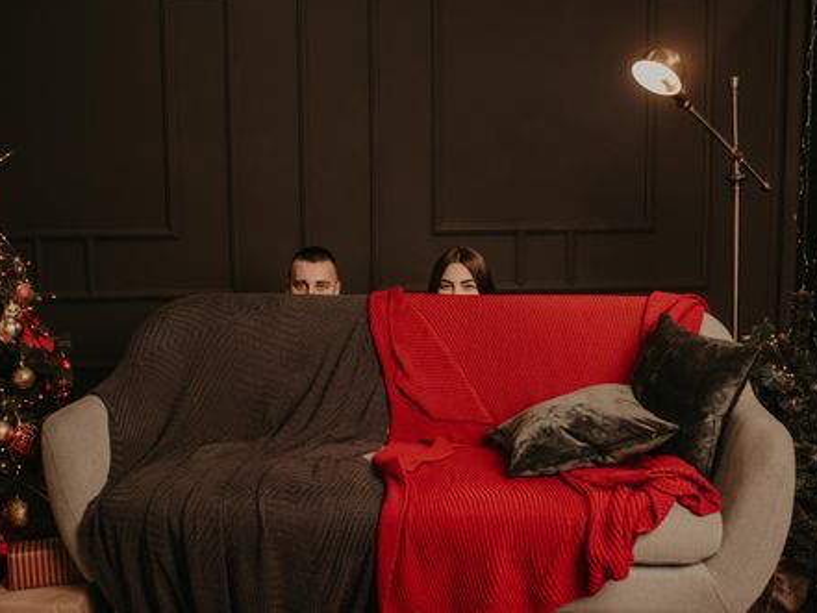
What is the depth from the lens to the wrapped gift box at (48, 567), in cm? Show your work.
Opposite edges: (5, 585), (81, 577)
Real size across the view ≈ 20.5 cm
Size in the image = √((81 - 5)² + (585 - 577)²) = 76 px
Focal length ≈ 860 px
Depth = focal length × real size / size in the image = 860 × 20.5 / 76 = 232.0 cm
